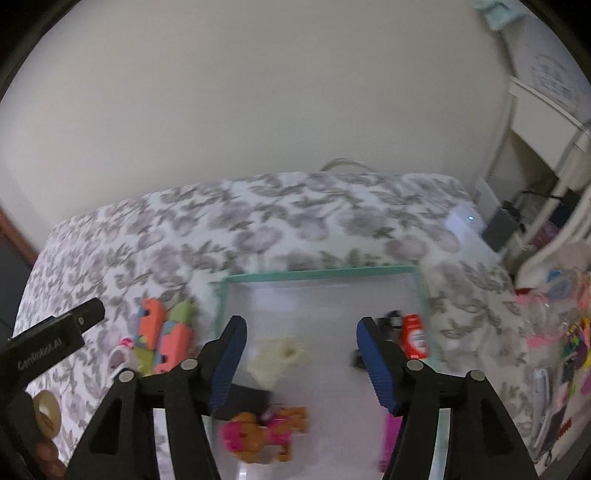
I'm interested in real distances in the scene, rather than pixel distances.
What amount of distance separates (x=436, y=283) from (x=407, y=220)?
112 mm

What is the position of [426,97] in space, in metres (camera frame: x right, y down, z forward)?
(0.229, -0.291, 0.281)

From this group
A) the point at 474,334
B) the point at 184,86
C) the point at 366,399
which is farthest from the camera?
the point at 184,86

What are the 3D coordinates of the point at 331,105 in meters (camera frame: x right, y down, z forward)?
(0.056, -0.264, 0.322)

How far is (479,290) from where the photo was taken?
246 mm

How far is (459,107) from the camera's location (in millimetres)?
278

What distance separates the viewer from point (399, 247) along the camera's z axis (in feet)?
0.972

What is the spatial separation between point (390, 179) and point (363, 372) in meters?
0.334

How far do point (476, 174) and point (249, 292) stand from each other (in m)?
0.555

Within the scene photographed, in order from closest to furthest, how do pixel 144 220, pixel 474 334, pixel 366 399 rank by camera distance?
pixel 366 399 < pixel 474 334 < pixel 144 220

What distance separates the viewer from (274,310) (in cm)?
25.8

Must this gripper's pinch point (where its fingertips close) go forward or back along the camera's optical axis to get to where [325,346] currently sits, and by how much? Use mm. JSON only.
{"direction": "forward", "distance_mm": 101}

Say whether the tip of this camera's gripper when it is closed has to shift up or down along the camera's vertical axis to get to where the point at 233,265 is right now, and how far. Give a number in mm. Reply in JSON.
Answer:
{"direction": "up", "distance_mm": 28}

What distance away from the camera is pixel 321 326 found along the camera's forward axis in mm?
242

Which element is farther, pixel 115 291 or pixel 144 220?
pixel 144 220

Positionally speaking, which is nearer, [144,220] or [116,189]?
[144,220]

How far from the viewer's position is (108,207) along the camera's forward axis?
0.432 m

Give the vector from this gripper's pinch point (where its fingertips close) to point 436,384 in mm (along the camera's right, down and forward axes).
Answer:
(46, 6, -70)

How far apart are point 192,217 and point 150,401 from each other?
1.167 feet

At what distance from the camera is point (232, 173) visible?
0.431 m

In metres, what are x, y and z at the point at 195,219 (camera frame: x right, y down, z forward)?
(-0.177, -0.068, 0.356)

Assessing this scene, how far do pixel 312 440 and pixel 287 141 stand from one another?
1.481 ft

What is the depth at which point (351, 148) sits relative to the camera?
1.274 ft

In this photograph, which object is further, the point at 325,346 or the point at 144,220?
the point at 144,220

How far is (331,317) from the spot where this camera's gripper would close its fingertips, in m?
0.127

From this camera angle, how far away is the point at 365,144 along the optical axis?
37.9 cm

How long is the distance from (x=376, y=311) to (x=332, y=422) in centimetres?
13.3
